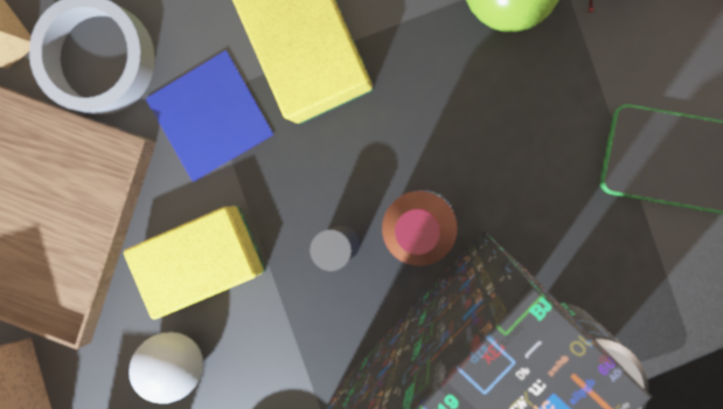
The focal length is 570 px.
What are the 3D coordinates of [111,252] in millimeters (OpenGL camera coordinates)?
(-215, -42, -514)

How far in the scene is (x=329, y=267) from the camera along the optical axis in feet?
1.486

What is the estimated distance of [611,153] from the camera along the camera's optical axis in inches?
17.91

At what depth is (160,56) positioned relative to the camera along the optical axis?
1.698 ft

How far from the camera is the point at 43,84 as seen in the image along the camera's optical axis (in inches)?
20.00

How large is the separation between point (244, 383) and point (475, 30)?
0.367m

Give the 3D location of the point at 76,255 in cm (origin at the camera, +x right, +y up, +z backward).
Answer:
(-25.2, -4.5, -53.2)

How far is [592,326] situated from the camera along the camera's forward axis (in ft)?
1.281

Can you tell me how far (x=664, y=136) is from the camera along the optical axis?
448 millimetres

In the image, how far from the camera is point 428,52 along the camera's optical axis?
483 mm

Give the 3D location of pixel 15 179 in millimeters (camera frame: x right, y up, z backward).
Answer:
(-307, 22, -538)

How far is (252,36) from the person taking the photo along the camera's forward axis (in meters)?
0.463

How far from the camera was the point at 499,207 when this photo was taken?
478 millimetres

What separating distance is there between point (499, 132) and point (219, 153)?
0.243 metres
